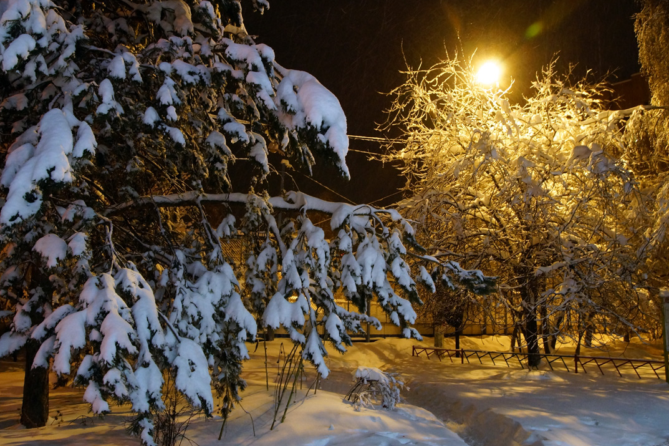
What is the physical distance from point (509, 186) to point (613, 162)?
81.9 inches

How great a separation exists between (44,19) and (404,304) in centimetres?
492

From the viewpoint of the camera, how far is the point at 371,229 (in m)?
6.68

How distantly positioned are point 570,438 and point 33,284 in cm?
746

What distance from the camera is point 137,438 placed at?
6.64 meters

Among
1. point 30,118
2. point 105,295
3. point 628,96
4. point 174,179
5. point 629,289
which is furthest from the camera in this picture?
point 628,96

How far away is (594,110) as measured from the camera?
12.8 meters

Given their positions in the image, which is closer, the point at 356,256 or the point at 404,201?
the point at 356,256

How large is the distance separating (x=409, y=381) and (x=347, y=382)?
5.07 feet

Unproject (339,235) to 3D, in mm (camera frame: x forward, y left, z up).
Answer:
(6433, -61, -160)

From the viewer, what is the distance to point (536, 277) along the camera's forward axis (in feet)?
39.2

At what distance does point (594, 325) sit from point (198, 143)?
9.43 m

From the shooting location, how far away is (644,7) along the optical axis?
12709mm

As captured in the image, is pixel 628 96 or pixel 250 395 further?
pixel 628 96

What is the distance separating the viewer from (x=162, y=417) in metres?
6.23

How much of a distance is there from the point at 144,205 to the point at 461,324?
10485mm

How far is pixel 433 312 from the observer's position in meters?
13.5

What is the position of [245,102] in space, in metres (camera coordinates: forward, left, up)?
(7.08, 1.25, 1.70)

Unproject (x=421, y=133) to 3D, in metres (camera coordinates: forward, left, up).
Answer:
(13.94, -2.39, 2.45)

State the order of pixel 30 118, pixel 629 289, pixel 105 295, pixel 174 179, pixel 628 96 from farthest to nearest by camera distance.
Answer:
pixel 628 96
pixel 629 289
pixel 174 179
pixel 30 118
pixel 105 295

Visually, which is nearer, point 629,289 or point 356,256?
point 356,256

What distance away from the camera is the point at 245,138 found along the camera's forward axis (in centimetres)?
677

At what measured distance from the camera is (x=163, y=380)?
471cm
